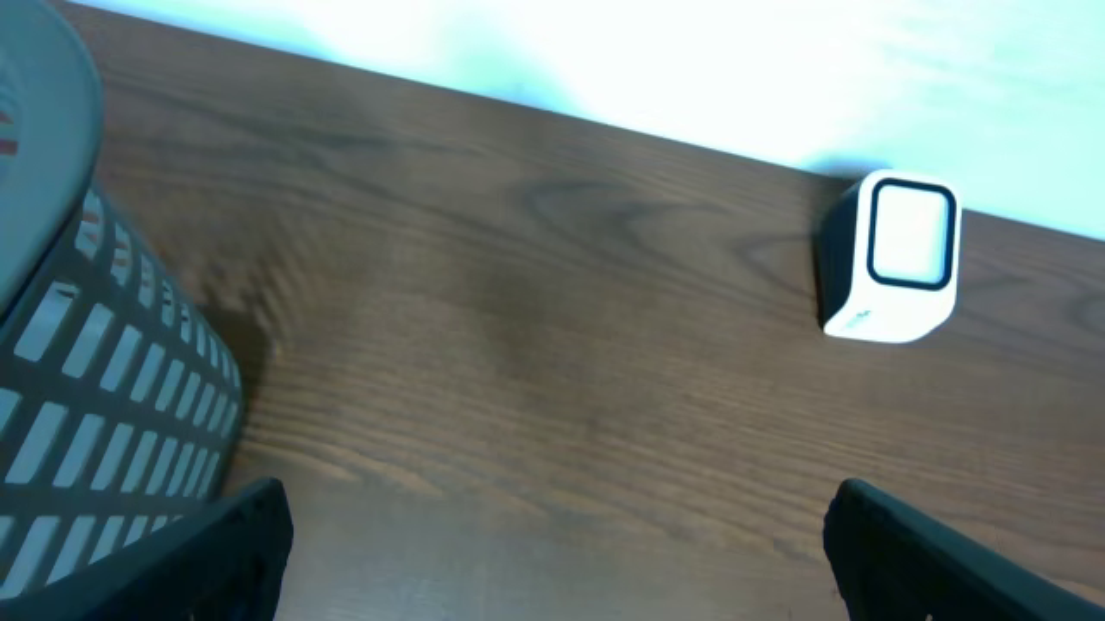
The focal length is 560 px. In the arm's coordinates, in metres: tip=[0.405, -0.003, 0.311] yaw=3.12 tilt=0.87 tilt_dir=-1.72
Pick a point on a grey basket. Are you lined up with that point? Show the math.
Grey basket: at (121, 378)
Spot straight below the gripper: (482, 538)
Offset right in the image ≈ -0.156 m
Offset up in the image ≈ 0.056 m
Image right, in the arm's axes = (cos(yaw), sin(yaw)) = (cos(3.12), sin(3.12)) = (-1.000, 0.022)
Image up, in the arm's axes = (-sin(yaw), cos(yaw)) = (-0.022, -1.000)
Move = offset right × image right + offset up × image up = -0.156 × (-1.000, 0.022) + 0.056 × (-0.022, -1.000) = (0.155, -0.059) m
Target = tip + move = (0.405, -0.003) + (0.155, -0.059) = (0.560, -0.062) m
Length of the move = √(0.155² + (-0.059)²) = 0.166 m
Lined up (within 0.02 m)? 0.166 ≥ 0.02, so no
